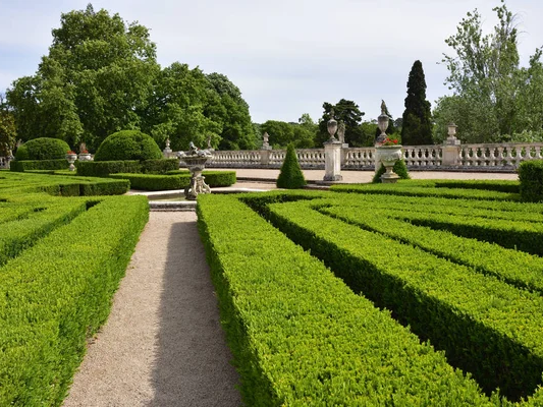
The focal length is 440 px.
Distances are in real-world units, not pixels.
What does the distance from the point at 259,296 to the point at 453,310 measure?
1585 mm

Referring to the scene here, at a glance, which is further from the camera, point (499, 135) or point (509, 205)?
point (499, 135)

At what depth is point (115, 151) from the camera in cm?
2280

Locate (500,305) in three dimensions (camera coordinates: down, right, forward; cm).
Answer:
(75, 168, 321)

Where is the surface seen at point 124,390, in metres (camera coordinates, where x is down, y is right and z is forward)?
(1.63, -1.28, 3.84)

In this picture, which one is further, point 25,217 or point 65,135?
point 65,135

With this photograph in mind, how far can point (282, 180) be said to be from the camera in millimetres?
17934

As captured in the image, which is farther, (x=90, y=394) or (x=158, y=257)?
(x=158, y=257)

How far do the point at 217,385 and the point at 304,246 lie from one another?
2.97 m

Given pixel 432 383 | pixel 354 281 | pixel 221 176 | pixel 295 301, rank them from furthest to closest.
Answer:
pixel 221 176, pixel 354 281, pixel 295 301, pixel 432 383

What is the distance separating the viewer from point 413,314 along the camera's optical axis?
378 centimetres

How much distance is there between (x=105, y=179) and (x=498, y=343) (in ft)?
54.7

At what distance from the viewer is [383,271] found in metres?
4.19

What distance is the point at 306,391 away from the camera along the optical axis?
2.40 metres

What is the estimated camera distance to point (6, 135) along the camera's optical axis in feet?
132

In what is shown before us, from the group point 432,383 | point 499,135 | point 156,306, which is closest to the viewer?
point 432,383

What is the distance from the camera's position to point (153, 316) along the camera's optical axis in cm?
543

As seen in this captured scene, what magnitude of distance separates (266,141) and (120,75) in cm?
1522

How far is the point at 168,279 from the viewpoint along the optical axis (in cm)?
687

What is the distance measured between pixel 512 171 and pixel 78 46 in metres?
37.1

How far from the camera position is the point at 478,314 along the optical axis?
3.07m

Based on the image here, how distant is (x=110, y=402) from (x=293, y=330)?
5.76 ft

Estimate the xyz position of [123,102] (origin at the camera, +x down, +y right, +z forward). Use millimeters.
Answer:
(-9167, -13359, 39767)
